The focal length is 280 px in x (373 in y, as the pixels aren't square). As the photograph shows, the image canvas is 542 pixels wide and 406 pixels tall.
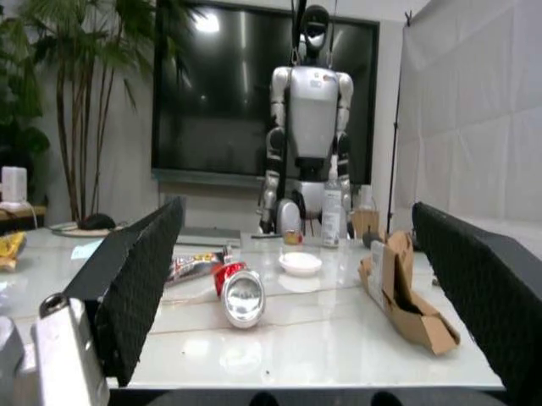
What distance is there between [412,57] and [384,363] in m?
2.224

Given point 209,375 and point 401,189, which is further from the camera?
point 401,189

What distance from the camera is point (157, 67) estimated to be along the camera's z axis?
2384 mm

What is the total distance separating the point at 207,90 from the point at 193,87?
0.120 m

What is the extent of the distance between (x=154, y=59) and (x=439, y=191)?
2.356 m

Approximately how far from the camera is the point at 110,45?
2.178 metres

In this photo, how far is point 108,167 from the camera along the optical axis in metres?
2.528

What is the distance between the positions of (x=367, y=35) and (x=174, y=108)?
181.8cm

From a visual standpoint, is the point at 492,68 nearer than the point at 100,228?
No

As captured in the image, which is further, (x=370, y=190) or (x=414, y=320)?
(x=370, y=190)

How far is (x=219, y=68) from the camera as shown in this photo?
7.913ft

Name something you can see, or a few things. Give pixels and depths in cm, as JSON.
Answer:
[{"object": "white lid", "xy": [301, 265], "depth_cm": 55.6}, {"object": "crushed red can", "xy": [241, 293], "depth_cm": 33.9}]

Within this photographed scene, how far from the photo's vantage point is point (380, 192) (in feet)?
8.326

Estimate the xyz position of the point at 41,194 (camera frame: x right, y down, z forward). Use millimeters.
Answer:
(-2040, -90, 2447)

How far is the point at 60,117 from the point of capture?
208.3 cm

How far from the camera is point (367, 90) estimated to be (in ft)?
8.299

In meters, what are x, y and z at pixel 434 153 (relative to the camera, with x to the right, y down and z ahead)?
(1.075, -0.265, 1.762)

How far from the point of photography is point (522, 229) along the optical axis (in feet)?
3.892
